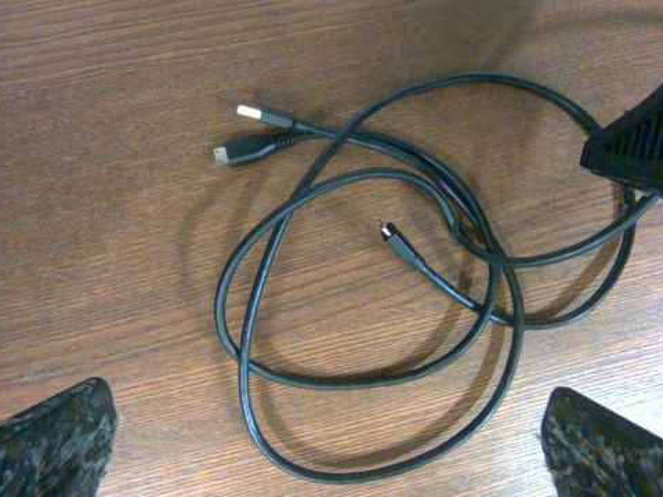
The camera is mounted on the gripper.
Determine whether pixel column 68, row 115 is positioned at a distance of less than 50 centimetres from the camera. yep
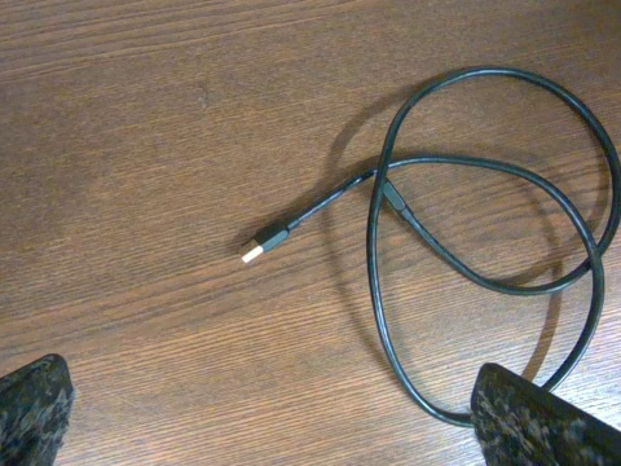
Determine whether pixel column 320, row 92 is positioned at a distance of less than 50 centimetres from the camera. yep
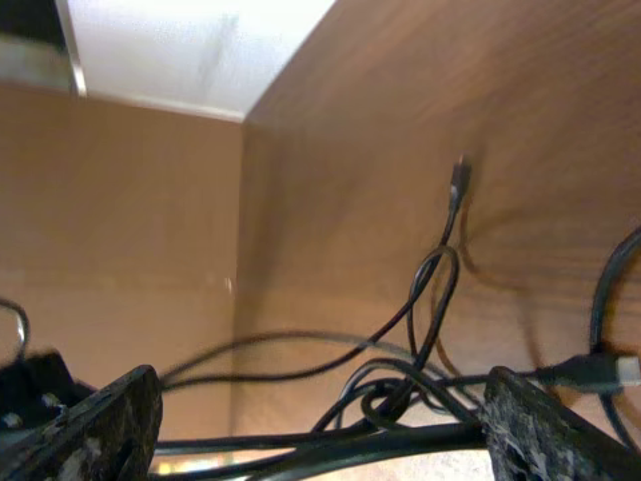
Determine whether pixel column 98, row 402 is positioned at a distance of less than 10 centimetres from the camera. yep
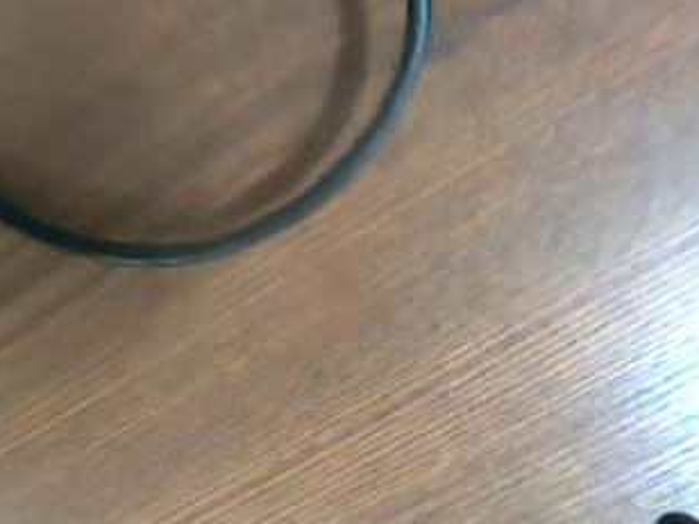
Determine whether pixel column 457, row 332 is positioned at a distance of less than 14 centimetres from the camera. nope
